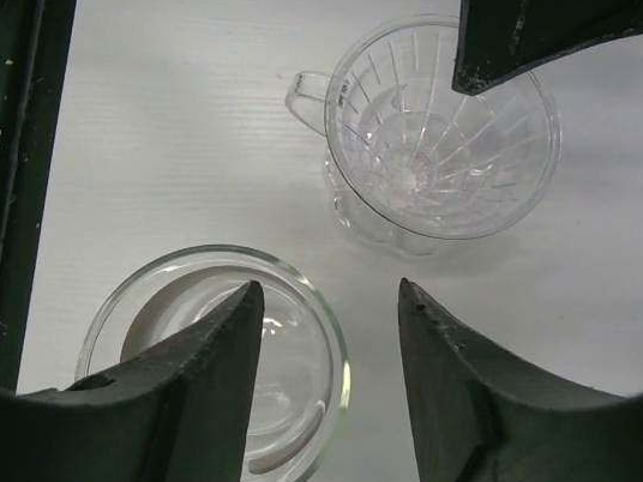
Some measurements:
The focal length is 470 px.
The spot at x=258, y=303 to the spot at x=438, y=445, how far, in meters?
0.064 meters

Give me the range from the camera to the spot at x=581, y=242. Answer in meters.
Roughly 0.281 meters.

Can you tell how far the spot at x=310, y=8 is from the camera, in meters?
About 0.301 meters from the camera.

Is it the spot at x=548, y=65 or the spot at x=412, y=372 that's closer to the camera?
The spot at x=412, y=372, I think.

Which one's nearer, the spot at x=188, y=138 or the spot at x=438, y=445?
It's the spot at x=438, y=445.

